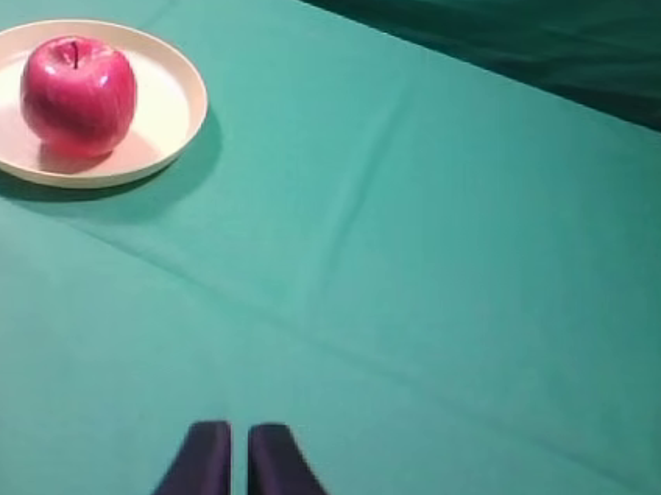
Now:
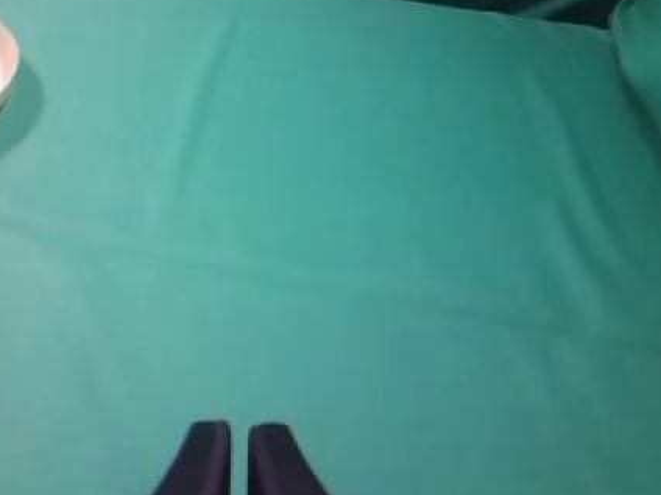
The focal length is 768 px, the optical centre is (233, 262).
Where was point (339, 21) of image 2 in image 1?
[508, 115]
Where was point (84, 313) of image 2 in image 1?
[228, 375]
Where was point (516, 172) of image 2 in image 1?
[655, 318]
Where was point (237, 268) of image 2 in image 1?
[370, 361]
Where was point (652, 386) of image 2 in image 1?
out of view
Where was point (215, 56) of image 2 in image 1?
[383, 133]
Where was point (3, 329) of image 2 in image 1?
[158, 375]
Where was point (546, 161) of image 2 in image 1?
out of view
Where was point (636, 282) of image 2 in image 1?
out of view
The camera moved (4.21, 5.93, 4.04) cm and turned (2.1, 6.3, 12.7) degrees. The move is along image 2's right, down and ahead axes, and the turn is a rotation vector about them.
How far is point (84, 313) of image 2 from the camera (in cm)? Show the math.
In image 1: (228, 375)
Lens distortion: small
With the camera's turn undone = (228, 375) rotated by (-2.1, -6.3, -12.7) degrees = (172, 412)
Parallax in y = 412 − 313 = 99 px
Pixels from centre = 412 − 262 = 150 px
Depth = (focal length × move down − pixels from centre × move ahead) ÷ parallax = (768 × 5.93 − 150 × 4.04) ÷ 99 = (4554.24 − 606) ÷ 99 = 3948.24 ÷ 99 = 39.9 cm
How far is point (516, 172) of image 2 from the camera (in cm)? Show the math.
In image 1: (655, 318)
Lens distortion: small
With the camera's turn undone = (655, 318) rotated by (-2.1, -6.3, -12.7) degrees = (557, 262)
Parallax in y = 262 − 172 = 90 px
Pixels from centre = 262 − 262 = 0 px
Depth = (focal length × move down − pixels from centre × move ahead) ÷ parallax = (768 × 5.93 − 0 × 4.04) ÷ 90 = (4554.24 − 0) ÷ 90 = 4554.24 ÷ 90 = 50.6 cm
